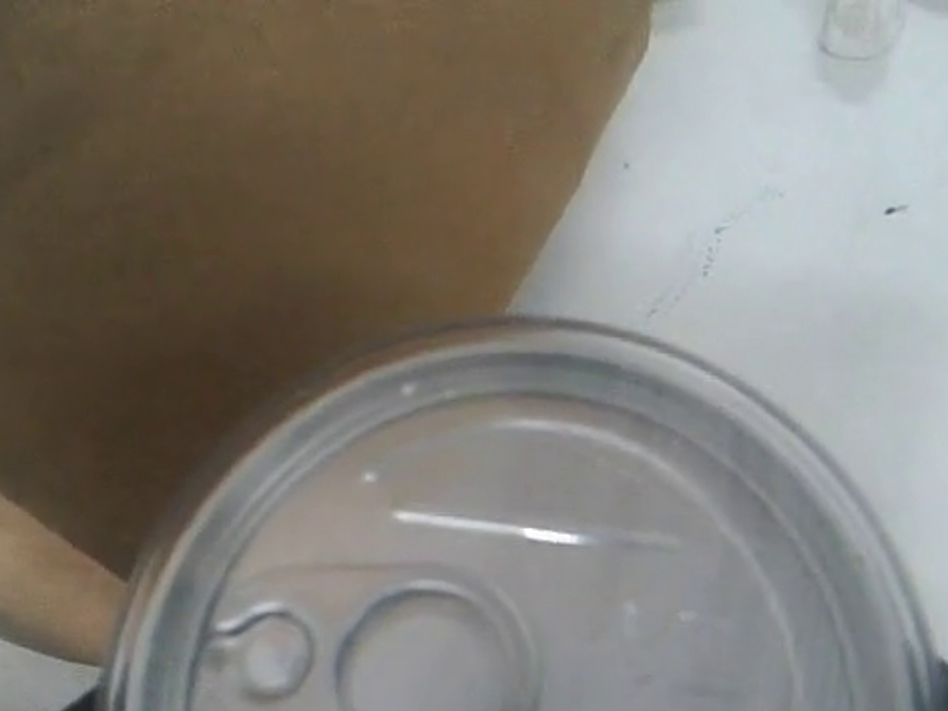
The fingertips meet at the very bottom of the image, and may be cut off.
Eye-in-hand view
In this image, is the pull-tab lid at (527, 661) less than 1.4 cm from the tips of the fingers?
No.

